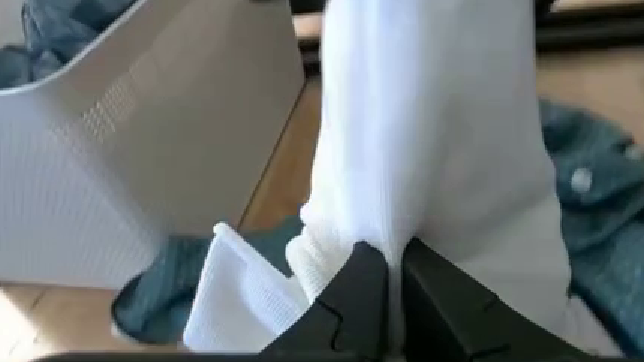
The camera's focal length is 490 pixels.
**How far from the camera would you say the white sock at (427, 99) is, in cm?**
10.7 centimeters

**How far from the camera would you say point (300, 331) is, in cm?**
6.5 centimeters

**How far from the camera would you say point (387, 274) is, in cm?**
8.6 centimeters

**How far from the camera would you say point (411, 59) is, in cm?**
10.9 centimeters

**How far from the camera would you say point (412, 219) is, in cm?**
10.3 centimeters

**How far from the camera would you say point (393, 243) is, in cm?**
9.9 centimeters

